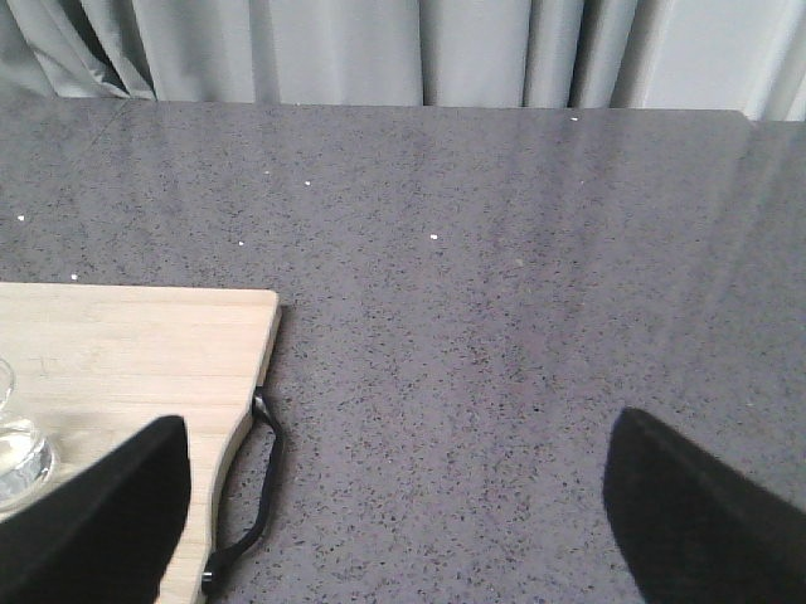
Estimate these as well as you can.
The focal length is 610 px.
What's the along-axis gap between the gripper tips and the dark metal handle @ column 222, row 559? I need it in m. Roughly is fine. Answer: Roughly 0.13 metres ahead of the tips.
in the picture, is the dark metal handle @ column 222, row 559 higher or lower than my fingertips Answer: The dark metal handle @ column 222, row 559 is lower in the picture.
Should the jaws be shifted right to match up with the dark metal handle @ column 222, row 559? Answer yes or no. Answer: no
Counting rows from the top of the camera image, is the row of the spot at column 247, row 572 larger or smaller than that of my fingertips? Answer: The row number is larger for the spot at column 247, row 572.
